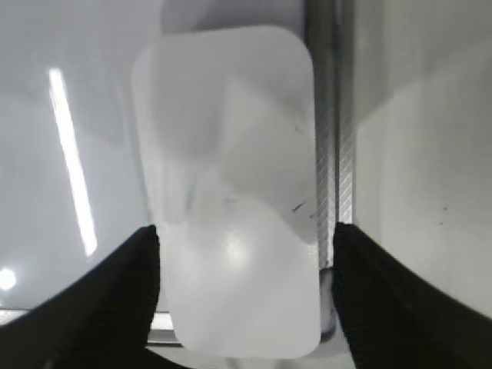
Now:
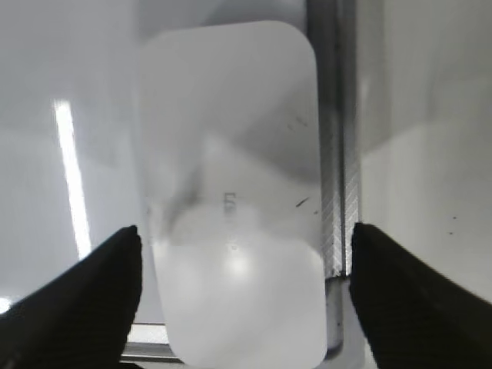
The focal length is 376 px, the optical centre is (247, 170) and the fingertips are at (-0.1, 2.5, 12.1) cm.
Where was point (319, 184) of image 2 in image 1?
[314, 191]
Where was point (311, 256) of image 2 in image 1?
[306, 250]
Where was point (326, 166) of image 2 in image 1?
[321, 165]
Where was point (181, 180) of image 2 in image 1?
[184, 177]
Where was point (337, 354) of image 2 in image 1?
[330, 336]
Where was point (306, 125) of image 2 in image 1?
[302, 132]
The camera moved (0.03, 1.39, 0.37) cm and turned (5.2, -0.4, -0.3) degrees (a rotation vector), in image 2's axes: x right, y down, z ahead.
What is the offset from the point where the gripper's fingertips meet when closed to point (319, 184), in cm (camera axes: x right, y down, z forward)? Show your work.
In image 1: (314, 191)
Lens distortion: small
Without the rotation = (314, 191) rotated by (-5.2, 0.4, 0.3) degrees = (317, 226)
Parallax in y = 226 - 184 = 42 px
Pixels from centre = 226 - 170 = 56 px
Depth = (focal length * move down - pixels from centre * move ahead) / parallax = (376 * 1.39 - 56 * 0.37) / 42 = (522.64 - 20.72) / 42 = 501.92 / 42 = 12.0 cm
Right of the camera = (x - centre x) * depth / focal length = (319 - 247) * 12.0 / 376 = 2.3 cm
Down from the camera = (y - centre y) * depth / focal length = (184 - 170) * 12.0 / 376 = 0.4 cm
Offset = (right, down, depth) - fingertips = (2.3, 0.4, 12.0) - (-0.1, 2.5, 12.1) = (2.4, -2.1, -0.1) cm
If I closed now, would that point be between the fingertips? no
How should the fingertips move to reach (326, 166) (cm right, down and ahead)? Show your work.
In image 1: (321, 165)
Lens distortion: small
Without the rotation = (321, 165) rotated by (-5.2, 0.4, 0.3) degrees = (324, 200)
Parallax in y = 200 - 166 = 34 px
Pixels from centre = 200 - 170 = 30 px
Depth = (focal length * move down - pixels from centre * move ahead) / parallax = (376 * 1.39 - 30 * 0.37) / 34 = (522.64 - 11.1) / 34 = 511.54 / 34 = 15.0 cm
Right of the camera = (x - centre x) * depth / focal length = (326 - 247) * 15.0 / 376 = 3.2 cm
Down from the camera = (y - centre y) * depth / focal length = (166 - 170) * 15.0 / 376 = -0.2 cm
Offset = (right, down, depth) - fingertips = (3.2, -0.2, 15.0) - (-0.1, 2.5, 12.1) = (3.3, -2.7, 2.9) cm
If I closed now, would that point be between the fingertips? no
